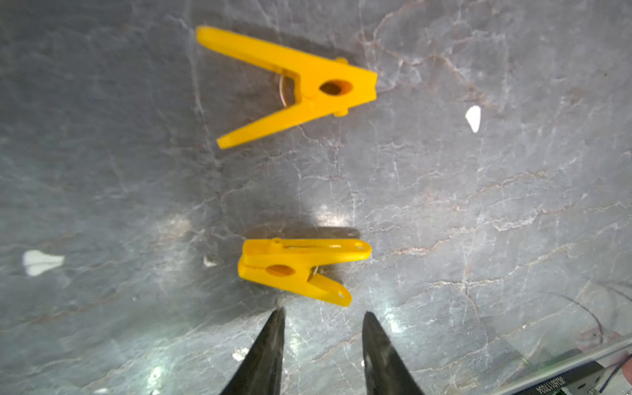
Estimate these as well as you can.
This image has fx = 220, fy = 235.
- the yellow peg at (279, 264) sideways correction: 1.6 centimeters to the left
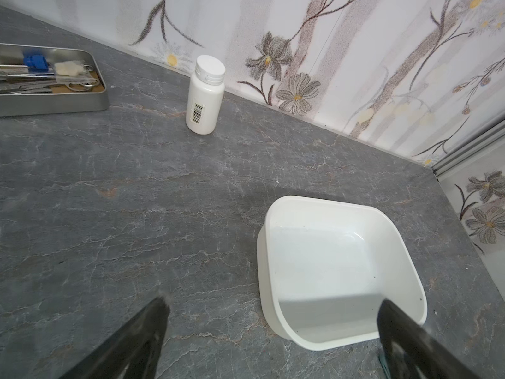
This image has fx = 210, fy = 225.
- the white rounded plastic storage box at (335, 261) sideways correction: 10.6 centimeters to the right
